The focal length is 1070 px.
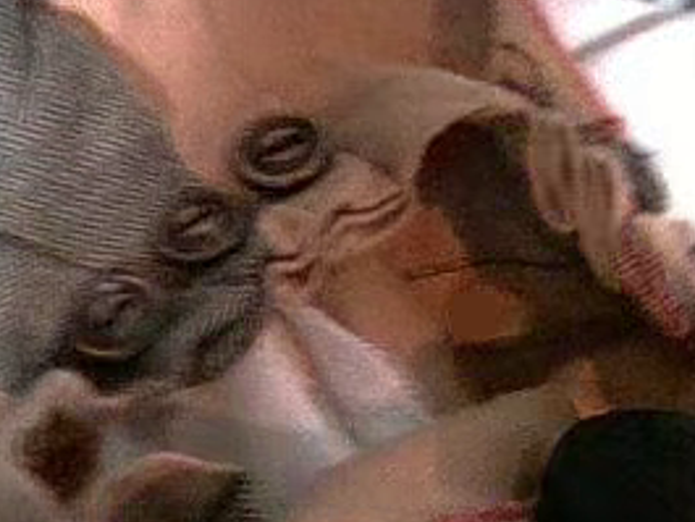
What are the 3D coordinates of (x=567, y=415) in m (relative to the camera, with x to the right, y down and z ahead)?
(0.021, 0.015, 0.107)

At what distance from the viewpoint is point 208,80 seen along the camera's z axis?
0.116 meters

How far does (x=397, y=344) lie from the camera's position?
0.372 feet

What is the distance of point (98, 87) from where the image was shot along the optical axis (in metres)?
0.109

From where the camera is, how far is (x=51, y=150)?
10.7 centimetres

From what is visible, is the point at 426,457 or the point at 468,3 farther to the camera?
the point at 468,3

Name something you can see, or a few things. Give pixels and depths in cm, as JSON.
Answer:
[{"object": "red-trimmed buttoned garment", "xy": [213, 221], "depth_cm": 11.1}]

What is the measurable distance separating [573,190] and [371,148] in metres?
0.020

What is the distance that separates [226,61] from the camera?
119mm

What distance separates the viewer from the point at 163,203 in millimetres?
110

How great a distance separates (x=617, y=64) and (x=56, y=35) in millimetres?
72

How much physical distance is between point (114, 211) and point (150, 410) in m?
0.022

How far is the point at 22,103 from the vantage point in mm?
107

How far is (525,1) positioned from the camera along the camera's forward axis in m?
0.133

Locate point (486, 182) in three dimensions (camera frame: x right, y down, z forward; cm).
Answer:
(1.4, -0.8, 11.4)
